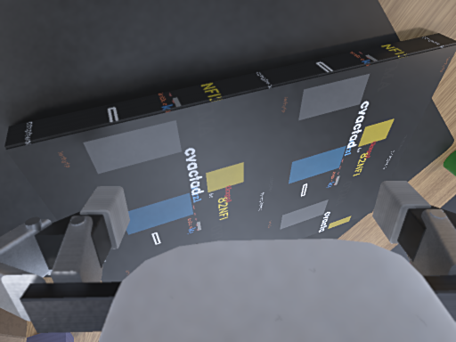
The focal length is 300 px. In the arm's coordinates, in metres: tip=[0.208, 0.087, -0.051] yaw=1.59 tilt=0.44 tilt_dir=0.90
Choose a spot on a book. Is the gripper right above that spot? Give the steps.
Book: pixel (240, 150)
Going straight down, the gripper lands at: (215, 137)
Gap right in the picture ≈ 0.015 m
Gap up in the picture ≈ -0.013 m
Picture right, in the arm's axes = (cos(yaw), sin(yaw)) = (cos(1.59), sin(1.59)) = (-0.019, 1.000)
Picture up, in the arm's axes = (-sin(yaw), cos(yaw)) = (-1.000, -0.019)
Move = gap right × picture right + gap up × picture up = 0.015 × (-0.019, 1.000) + (-0.013) × (-1.000, -0.019) = (0.013, 0.015) m
Target = tip + move = (0.208, 0.087) + (0.013, 0.015) = (0.221, 0.102) m
Length of the move = √(0.013² + 0.015²) = 0.01985 m
Lined up (within 0.02 m)? 0.01985 < 0.02, so yes
